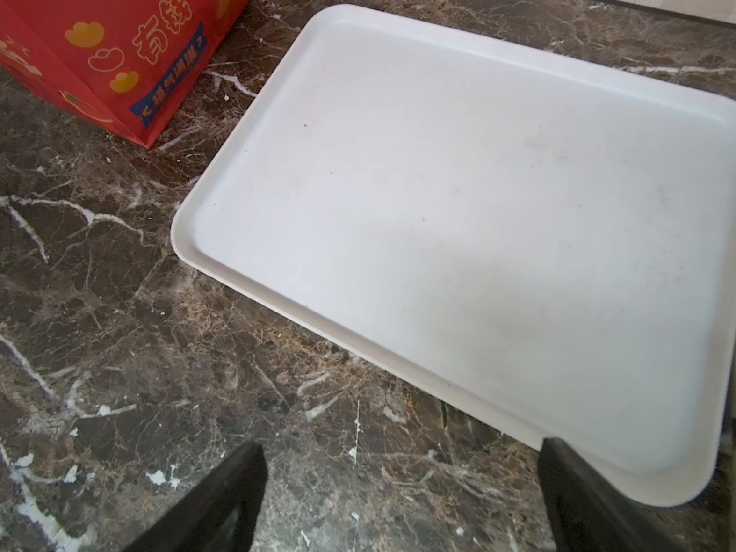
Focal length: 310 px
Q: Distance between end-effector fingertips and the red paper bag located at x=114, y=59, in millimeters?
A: 341 millimeters
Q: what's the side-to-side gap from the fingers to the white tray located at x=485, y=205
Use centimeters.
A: right: 6.4 centimeters
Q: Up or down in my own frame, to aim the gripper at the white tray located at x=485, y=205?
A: up
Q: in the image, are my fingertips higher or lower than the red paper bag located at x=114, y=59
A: lower
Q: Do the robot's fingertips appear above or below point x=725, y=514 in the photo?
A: above
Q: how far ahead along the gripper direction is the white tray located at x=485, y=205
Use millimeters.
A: 170 millimeters
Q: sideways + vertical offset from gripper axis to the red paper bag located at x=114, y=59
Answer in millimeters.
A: left: 221 millimeters, up: 120 millimeters
